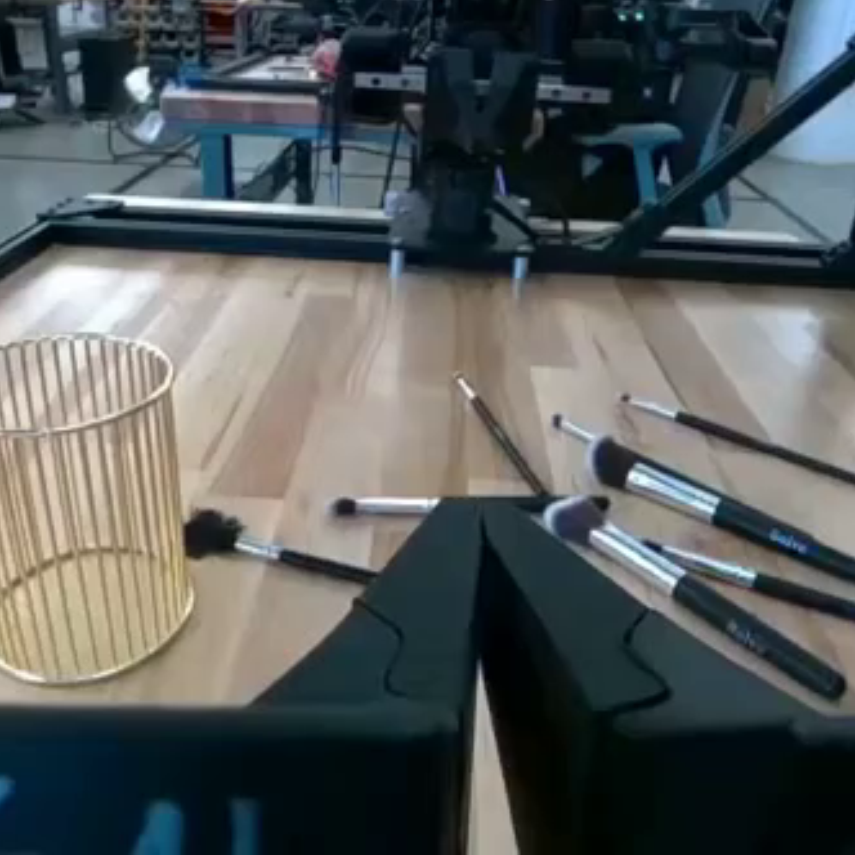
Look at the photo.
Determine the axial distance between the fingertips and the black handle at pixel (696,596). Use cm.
19.3
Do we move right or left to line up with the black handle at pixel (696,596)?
right
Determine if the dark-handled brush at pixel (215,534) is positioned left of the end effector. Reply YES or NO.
YES
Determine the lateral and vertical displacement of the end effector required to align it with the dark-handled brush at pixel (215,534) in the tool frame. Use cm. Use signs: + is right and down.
(-9.7, 12.2)
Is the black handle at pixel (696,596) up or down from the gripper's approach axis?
down
